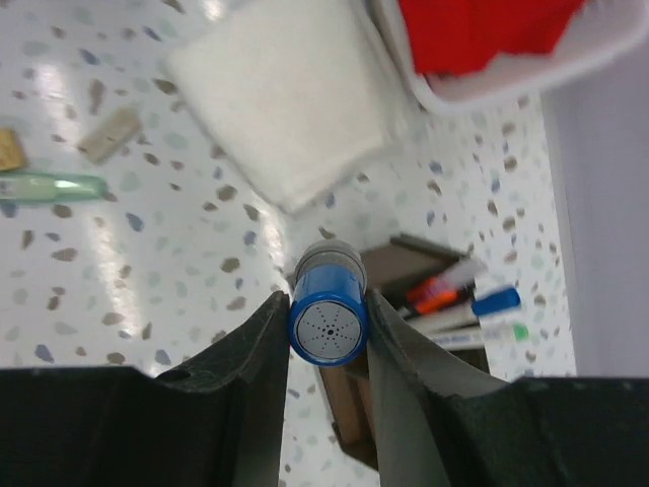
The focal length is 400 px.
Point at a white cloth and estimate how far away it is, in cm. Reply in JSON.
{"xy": [291, 83], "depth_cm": 36.4}
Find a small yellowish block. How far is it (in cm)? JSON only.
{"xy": [12, 156], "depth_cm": 33.1}
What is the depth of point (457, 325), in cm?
30.6
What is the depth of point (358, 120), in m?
0.381
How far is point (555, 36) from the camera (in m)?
0.400
